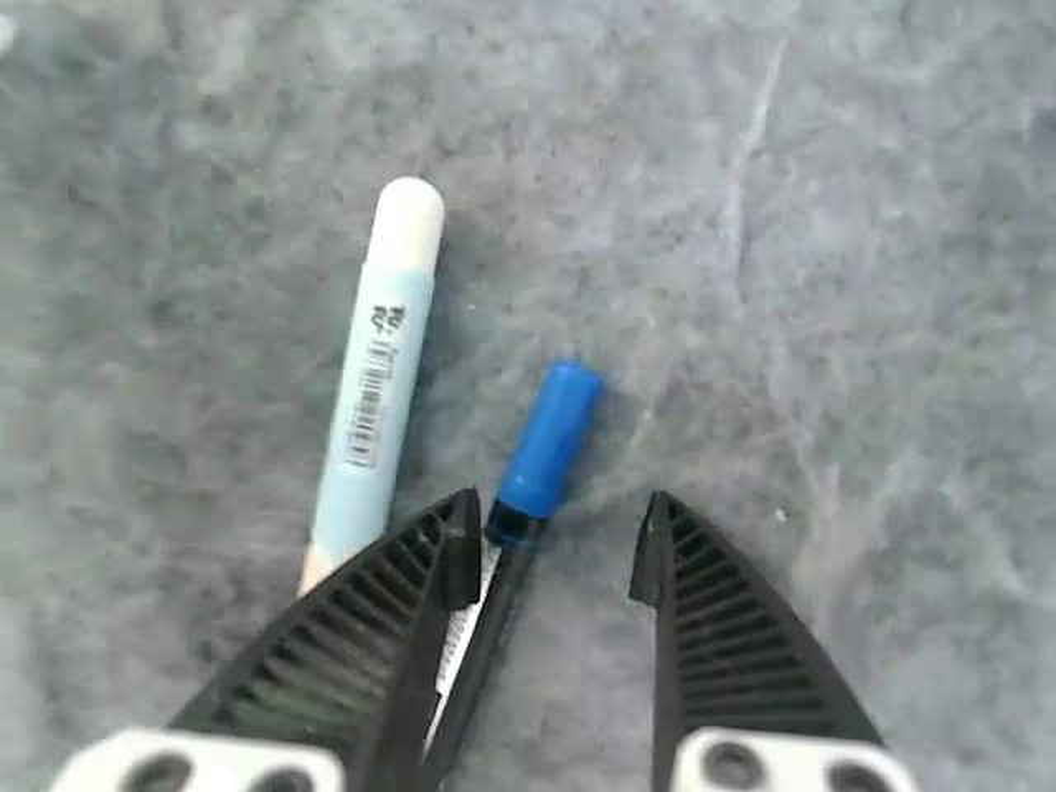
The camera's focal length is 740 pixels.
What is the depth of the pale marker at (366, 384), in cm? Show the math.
Real span ≈ 1.2 cm
Endpoints: (340, 379), (412, 393)
Span in the image = √((412 - 340)² + (393 - 379)²) = 73 px
Distance from the camera = focal length × real span / span in the image = 740 × 1.2 / 73 = 12.2 cm
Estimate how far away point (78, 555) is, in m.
0.15
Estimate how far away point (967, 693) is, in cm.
12.0
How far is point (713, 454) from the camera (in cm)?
12.7
